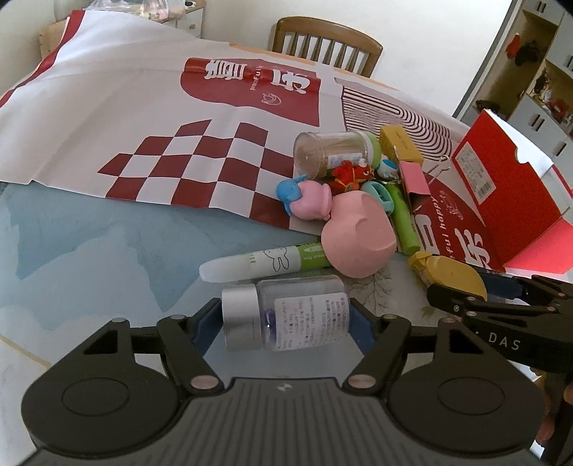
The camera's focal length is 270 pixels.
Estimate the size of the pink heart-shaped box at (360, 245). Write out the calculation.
Actual size: about 6.8 cm
Opposite edges: (339, 194), (372, 274)
Size in the image = sqrt((372 - 339)^2 + (274 - 194)^2) = 87 px
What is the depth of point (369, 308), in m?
0.191
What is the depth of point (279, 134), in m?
0.284
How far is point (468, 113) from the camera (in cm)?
223.6
